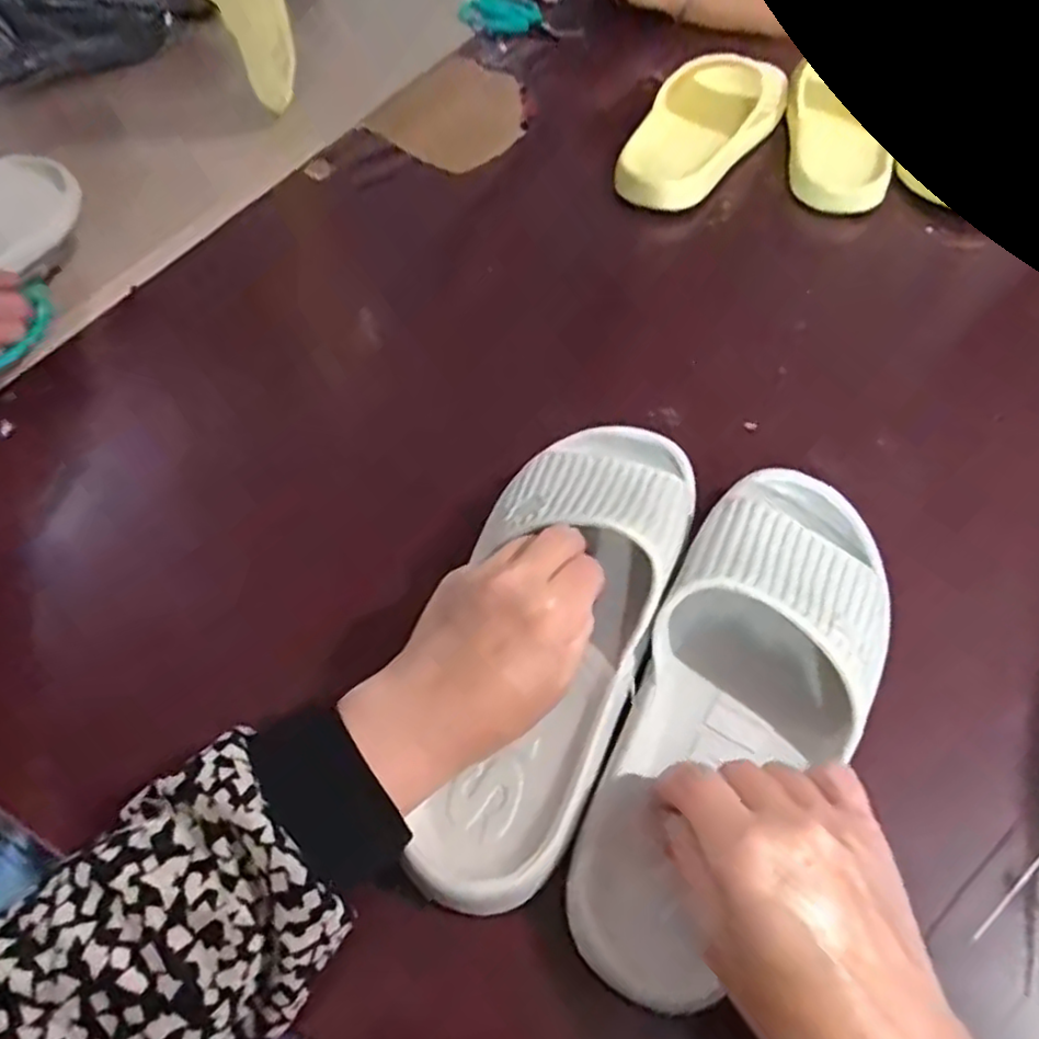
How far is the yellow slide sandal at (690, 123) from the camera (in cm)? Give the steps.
Endpoints: (624, 201), (764, 61)
Actual size ≈ 17.7 cm
Size in pixels = √((764 - 624)² + (201 - 61)²) = 198 px
Focal length ≈ 730 px
Depth = focal length × actual size / size in pixels = 730 × 17.7 / 198 = 65.3 cm
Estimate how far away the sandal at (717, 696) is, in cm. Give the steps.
Endpoints: (829, 484), (641, 1005)
Actual size ≈ 26.1 cm
Size in pixels = √((829 - 641)² + (1005 - 484)²) = 554 px
Depth = focal length × actual size / size in pixels = 730 × 26.1 / 554 = 34.4 cm
